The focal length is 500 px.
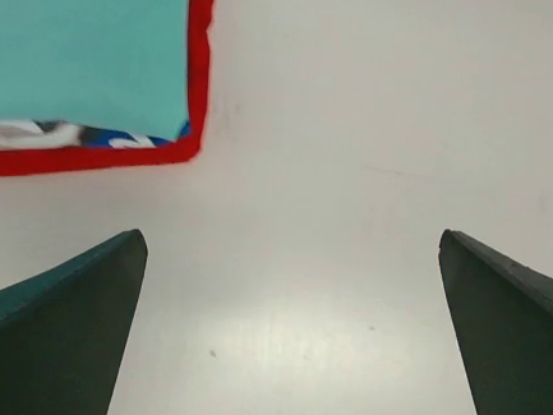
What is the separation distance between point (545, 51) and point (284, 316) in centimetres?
36.9

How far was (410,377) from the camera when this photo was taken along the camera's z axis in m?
0.423

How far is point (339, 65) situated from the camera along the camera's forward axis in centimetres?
45.0

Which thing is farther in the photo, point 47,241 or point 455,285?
point 47,241

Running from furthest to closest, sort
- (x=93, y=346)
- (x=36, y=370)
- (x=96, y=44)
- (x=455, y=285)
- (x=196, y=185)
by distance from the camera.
1. (x=196, y=185)
2. (x=96, y=44)
3. (x=455, y=285)
4. (x=93, y=346)
5. (x=36, y=370)

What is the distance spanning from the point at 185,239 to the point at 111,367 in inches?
11.24

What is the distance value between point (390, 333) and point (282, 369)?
95 mm

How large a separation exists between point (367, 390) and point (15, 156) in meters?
0.328

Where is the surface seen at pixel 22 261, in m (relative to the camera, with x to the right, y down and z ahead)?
(-0.194, 0.041, 0.391)

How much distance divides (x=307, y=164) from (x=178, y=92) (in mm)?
134

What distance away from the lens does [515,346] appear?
9.8 centimetres

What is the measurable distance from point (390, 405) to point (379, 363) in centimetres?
3.5

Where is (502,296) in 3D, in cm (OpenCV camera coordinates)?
(4.7, 1.9, 10.4)

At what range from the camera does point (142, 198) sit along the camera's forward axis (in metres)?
0.410

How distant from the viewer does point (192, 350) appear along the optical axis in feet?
1.315

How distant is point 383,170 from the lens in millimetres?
444

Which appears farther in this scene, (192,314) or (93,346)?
(192,314)

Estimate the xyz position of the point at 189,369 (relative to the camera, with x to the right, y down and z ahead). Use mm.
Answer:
(-67, 126, 399)

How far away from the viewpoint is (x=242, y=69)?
43.5cm

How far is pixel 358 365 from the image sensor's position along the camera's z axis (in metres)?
0.419

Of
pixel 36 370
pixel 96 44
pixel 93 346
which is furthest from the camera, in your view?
pixel 96 44

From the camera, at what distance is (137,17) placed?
354 mm

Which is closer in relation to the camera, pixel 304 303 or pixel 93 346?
pixel 93 346
